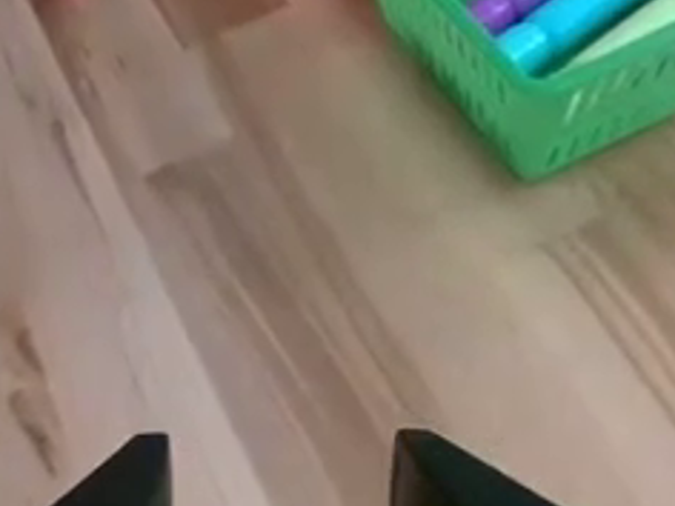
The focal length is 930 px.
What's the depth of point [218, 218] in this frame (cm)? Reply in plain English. Measured from the camera, point [218, 218] is 29.7cm away.
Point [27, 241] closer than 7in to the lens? no
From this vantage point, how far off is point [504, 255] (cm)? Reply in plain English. Relative to the camera, point [504, 255] sits at a depth of 28.2cm.
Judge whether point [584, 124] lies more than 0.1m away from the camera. yes
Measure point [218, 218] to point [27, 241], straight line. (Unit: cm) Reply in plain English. Measured point to point, point [218, 218] and point [27, 241] are 6.4cm apart.
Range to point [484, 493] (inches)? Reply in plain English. The range from the camera to point [484, 493] is 3.5in.
